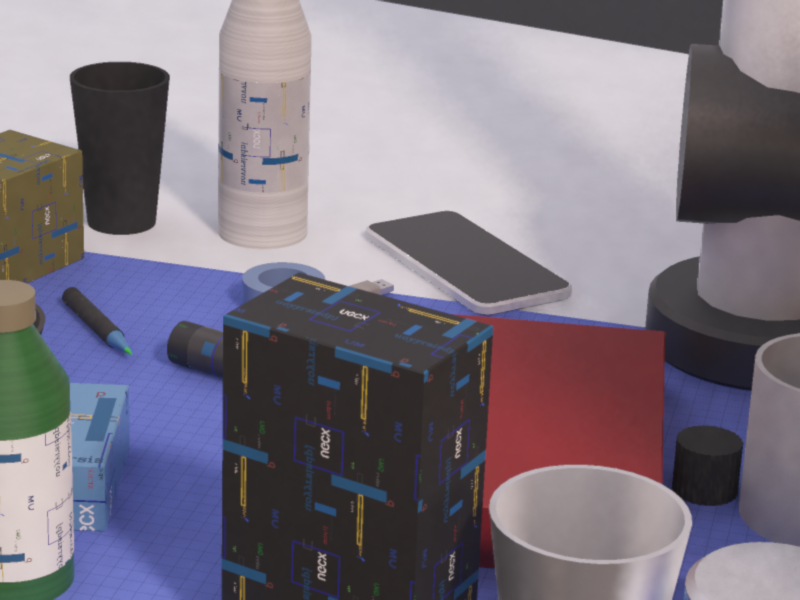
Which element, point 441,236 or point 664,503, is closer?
point 664,503

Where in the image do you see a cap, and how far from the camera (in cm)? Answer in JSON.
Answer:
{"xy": [707, 465], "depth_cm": 114.6}

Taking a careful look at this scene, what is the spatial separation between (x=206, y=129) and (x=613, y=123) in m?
0.317

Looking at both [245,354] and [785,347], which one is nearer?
[245,354]

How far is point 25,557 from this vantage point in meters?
1.028

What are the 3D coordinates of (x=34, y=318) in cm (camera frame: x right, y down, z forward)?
(-16.7, 0.8, 100.7)

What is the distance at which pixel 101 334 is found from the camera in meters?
1.307

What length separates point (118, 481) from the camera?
114.9 centimetres

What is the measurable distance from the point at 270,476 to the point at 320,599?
0.060 metres

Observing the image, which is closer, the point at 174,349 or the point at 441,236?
the point at 174,349

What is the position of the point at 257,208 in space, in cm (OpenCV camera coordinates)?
(-9.3, -6.0, 144.5)

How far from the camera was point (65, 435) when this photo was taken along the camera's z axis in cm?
102.4

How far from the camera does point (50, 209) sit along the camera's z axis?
1.389m

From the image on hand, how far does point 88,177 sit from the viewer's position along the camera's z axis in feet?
4.787

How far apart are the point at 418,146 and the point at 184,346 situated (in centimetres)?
43.3

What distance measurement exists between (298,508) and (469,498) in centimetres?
7.6

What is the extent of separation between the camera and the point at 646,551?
98.4 centimetres

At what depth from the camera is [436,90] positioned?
1780mm

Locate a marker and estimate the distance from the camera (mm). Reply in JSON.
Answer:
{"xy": [95, 319], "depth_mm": 1318}
